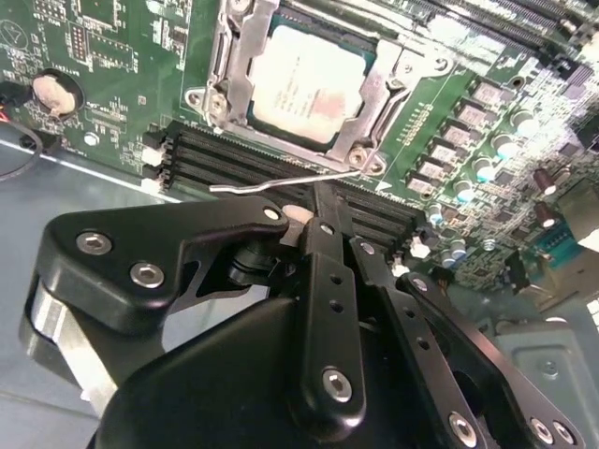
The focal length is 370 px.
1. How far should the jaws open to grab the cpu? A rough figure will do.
47 millimeters
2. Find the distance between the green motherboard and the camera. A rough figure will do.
169 millimeters
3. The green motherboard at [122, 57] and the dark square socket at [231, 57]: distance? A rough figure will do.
55 millimeters
